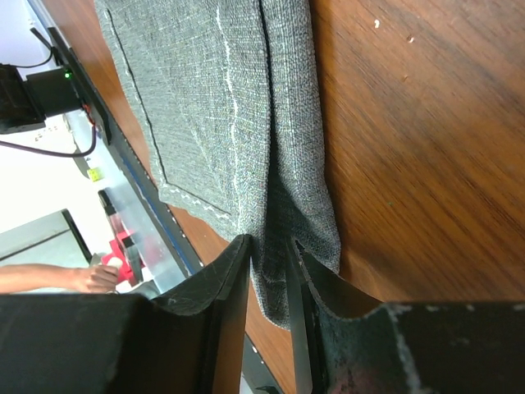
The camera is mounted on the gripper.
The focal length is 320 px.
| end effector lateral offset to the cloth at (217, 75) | left 24 millimeters |
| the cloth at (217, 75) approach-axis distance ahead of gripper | 69 millimeters |
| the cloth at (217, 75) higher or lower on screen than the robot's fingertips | higher |
